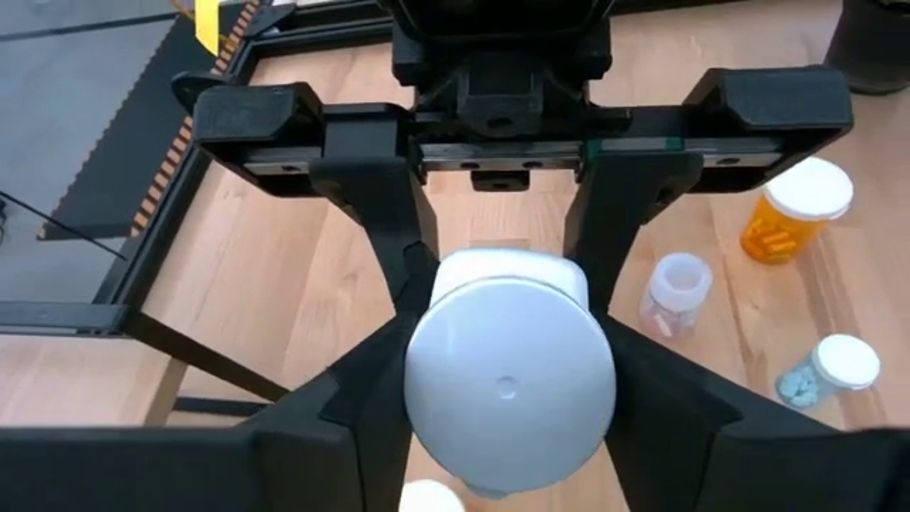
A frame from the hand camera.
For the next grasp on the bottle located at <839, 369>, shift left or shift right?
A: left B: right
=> B: right
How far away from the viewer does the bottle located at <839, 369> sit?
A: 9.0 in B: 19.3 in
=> A: 9.0 in
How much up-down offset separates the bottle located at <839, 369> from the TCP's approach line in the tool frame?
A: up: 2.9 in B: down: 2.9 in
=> B: down: 2.9 in
